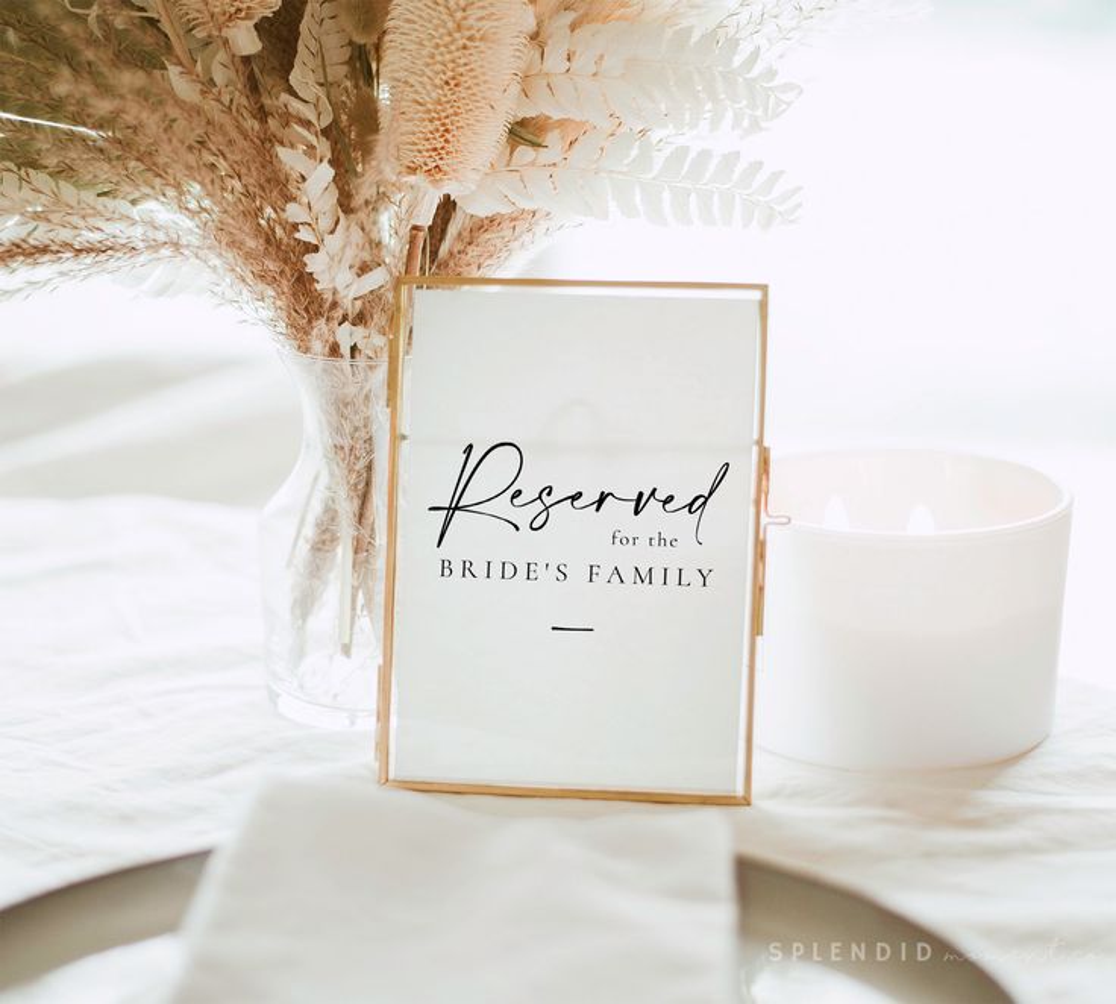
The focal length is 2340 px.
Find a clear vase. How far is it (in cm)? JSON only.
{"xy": [328, 546], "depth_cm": 90.3}
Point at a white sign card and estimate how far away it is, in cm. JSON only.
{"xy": [575, 539], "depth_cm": 84.7}
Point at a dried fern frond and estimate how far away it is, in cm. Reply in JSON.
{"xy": [636, 182], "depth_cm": 81.6}
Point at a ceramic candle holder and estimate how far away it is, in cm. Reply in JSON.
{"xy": [912, 608], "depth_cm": 84.7}
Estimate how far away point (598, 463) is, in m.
0.843
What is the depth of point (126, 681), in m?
0.964
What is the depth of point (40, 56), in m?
0.805
